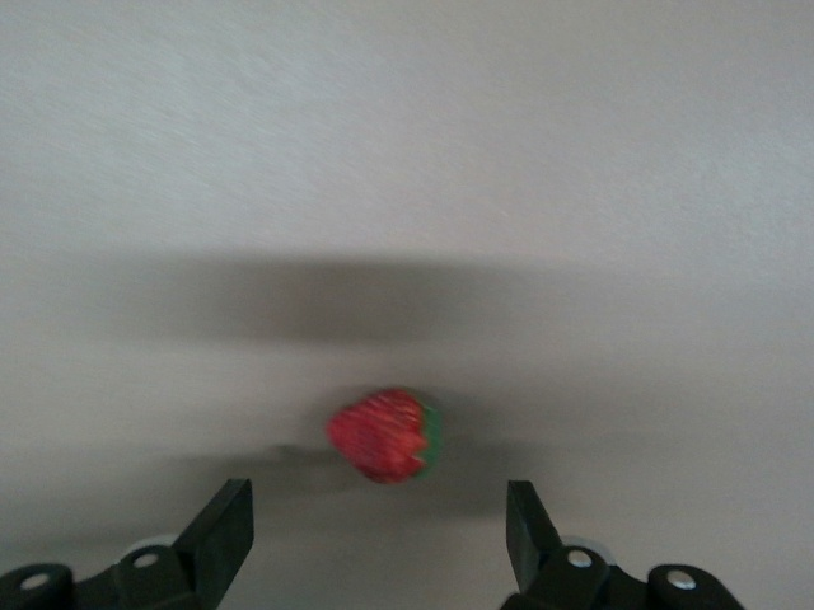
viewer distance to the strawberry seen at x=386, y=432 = 17.1 cm
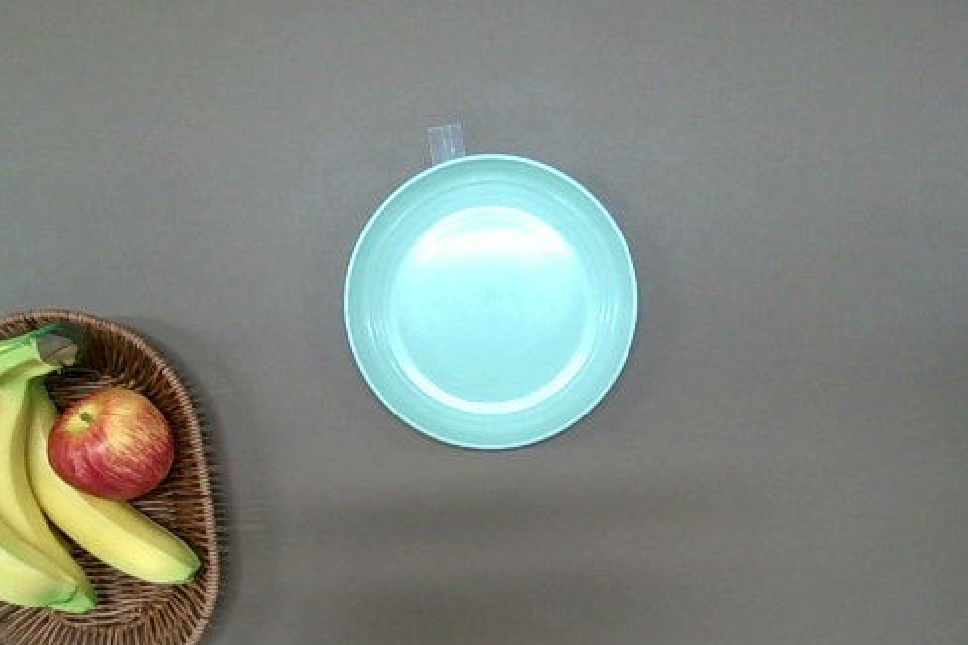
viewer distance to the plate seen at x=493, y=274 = 53.5 cm
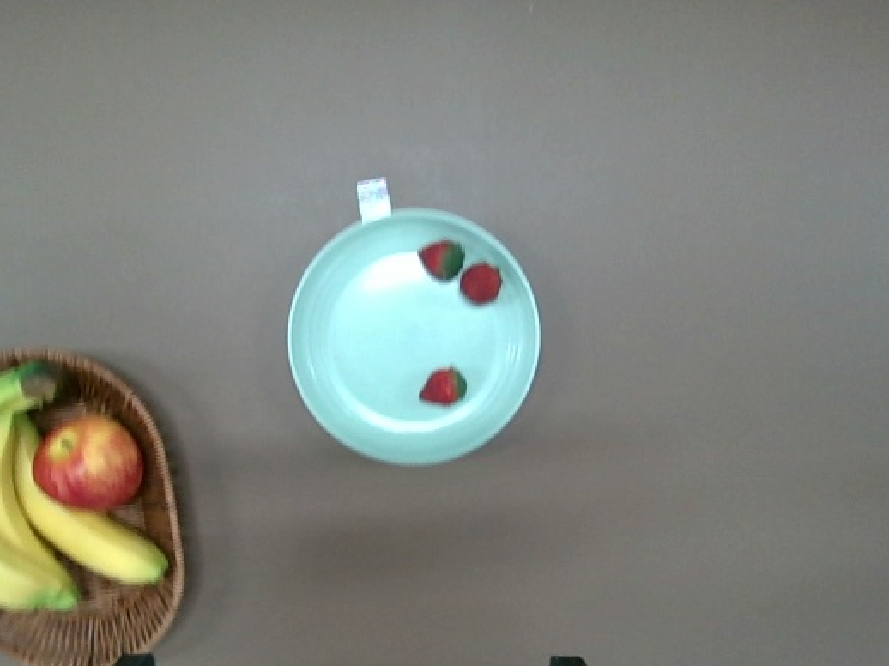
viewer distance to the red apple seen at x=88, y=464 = 49.6 cm
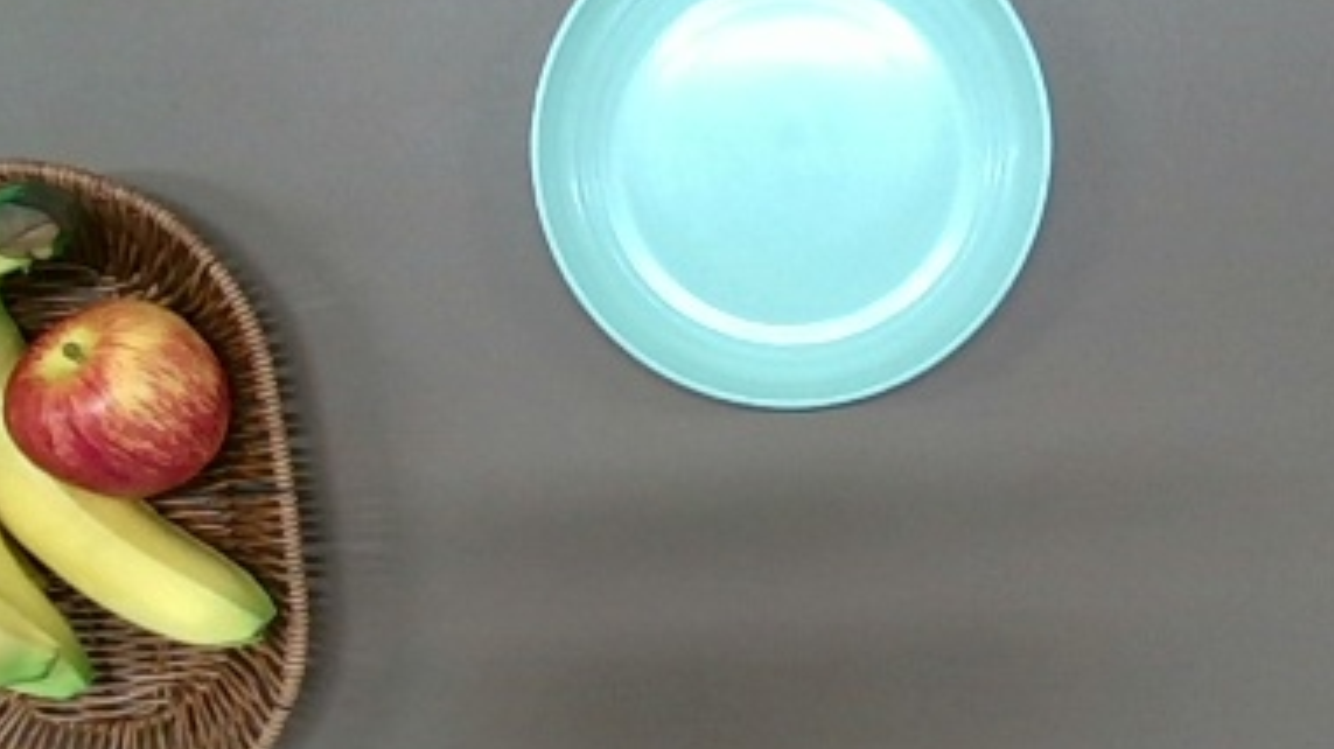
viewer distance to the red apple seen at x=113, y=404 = 49.4 cm
